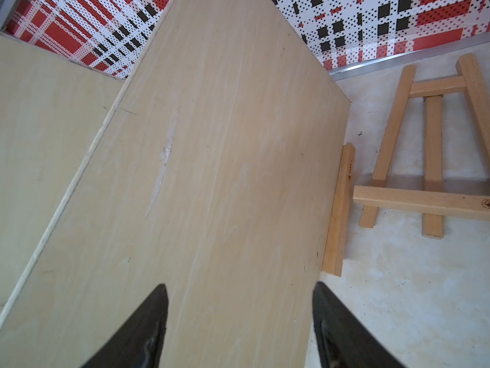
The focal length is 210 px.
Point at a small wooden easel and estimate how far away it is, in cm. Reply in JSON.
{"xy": [415, 203], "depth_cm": 26.9}
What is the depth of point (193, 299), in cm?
18.4
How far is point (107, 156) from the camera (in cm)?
15.2
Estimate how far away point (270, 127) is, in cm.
24.9
